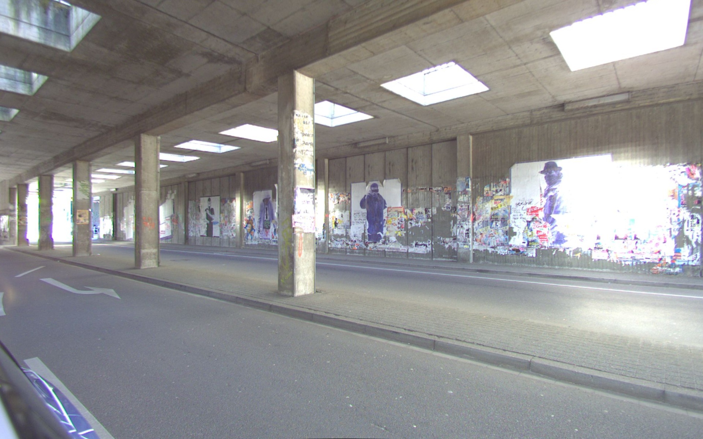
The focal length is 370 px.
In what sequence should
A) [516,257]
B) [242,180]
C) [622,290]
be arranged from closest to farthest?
[622,290], [516,257], [242,180]

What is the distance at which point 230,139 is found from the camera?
1484cm

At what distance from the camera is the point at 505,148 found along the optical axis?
12.3 metres

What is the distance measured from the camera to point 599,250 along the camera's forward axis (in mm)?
10566

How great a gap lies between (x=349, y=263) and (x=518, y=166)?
699cm

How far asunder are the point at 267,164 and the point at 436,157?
1005 cm

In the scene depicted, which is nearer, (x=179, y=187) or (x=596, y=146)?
(x=596, y=146)

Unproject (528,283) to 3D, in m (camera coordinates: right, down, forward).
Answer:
(4.47, 1.56, 8.98)

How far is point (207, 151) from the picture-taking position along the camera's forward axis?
17.6m

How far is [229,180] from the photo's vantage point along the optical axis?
76.5 ft

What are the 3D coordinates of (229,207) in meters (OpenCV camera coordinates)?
(-7.45, -0.66, 23.30)

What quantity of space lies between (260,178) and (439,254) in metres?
11.6

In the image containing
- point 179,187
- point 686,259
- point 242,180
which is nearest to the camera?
point 686,259

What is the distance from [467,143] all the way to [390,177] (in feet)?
11.6

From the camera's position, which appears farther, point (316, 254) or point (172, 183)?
point (172, 183)

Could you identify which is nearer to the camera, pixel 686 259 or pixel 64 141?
pixel 686 259

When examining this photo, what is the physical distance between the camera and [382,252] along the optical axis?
15.6 m

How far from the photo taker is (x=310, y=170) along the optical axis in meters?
6.90

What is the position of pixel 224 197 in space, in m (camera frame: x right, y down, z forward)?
(-7.87, -1.33, 23.62)

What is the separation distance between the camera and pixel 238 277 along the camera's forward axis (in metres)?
9.29

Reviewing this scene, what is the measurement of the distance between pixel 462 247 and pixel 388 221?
3.47 meters

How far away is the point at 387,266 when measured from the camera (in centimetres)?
1346

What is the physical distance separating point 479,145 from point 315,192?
26.8 ft
